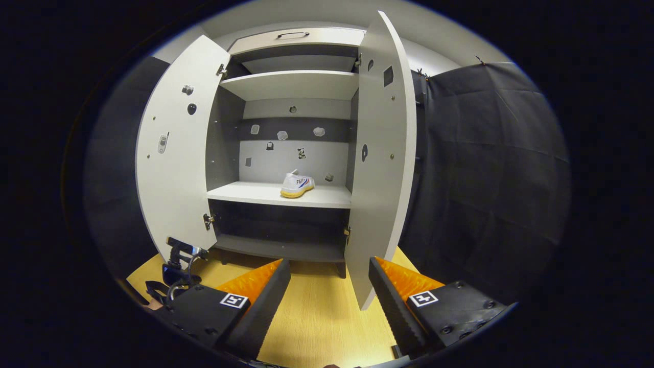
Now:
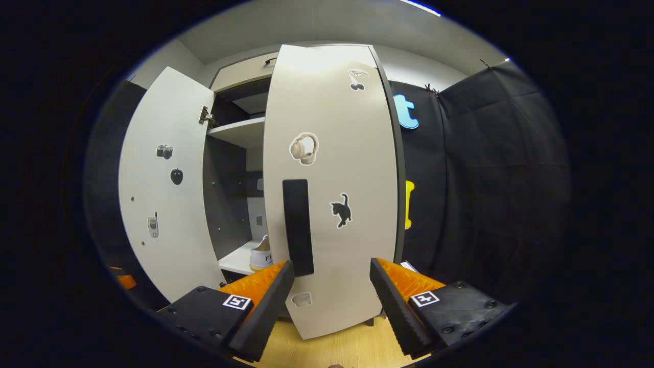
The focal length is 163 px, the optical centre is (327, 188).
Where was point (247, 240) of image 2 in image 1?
[234, 179]
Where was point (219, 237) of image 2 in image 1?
[212, 169]
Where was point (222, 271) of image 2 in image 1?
[208, 200]
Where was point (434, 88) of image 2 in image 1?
[425, 72]
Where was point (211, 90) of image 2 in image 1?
[229, 53]
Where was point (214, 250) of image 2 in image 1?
[206, 180]
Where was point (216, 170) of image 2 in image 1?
[220, 113]
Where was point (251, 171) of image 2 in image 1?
[246, 119]
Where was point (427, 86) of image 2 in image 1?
[419, 70]
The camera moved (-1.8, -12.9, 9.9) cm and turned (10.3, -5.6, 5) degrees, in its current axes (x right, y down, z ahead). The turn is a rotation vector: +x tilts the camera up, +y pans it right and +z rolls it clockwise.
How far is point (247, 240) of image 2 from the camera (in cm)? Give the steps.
Match in image 1: (234, 179)
Lens distortion: too large to triangulate
Depth ≈ 58.3 cm
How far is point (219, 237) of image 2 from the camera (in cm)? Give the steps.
Match in image 1: (212, 169)
Lens distortion: too large to triangulate
Depth ≈ 41.0 cm
